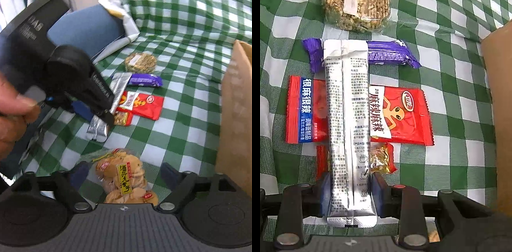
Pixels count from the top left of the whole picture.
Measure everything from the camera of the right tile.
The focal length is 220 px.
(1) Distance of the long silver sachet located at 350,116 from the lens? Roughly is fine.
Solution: I'd say 153 mm.
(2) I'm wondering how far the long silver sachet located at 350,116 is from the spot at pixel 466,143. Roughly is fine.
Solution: The distance is about 160 mm.
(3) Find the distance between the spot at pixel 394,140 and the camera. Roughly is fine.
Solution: The depth is 201 mm.
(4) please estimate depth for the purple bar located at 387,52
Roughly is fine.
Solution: Close to 212 mm.
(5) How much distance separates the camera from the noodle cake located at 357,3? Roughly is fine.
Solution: I'd say 208 mm.
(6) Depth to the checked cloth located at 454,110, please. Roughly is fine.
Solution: The camera is 256 mm from the checked cloth located at 454,110.
